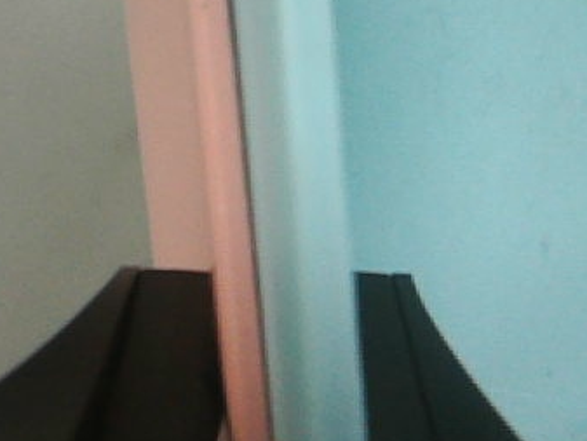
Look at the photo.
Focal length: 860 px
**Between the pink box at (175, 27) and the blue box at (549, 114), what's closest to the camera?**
pink box

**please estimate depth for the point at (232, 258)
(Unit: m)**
0.098

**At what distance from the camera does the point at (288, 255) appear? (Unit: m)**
0.095

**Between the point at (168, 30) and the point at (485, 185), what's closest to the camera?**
point at (168, 30)

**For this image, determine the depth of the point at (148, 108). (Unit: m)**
0.206

